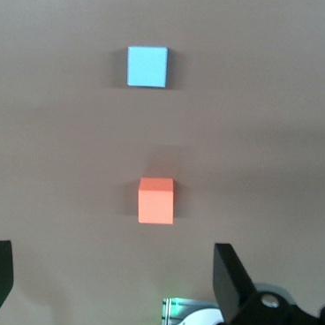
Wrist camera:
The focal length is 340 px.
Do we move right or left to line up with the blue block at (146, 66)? Right!
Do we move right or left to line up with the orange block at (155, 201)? Right!
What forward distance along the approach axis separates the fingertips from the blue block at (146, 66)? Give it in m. Around 0.392 m to go.
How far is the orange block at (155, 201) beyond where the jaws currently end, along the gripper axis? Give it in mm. Around 427 mm forward.
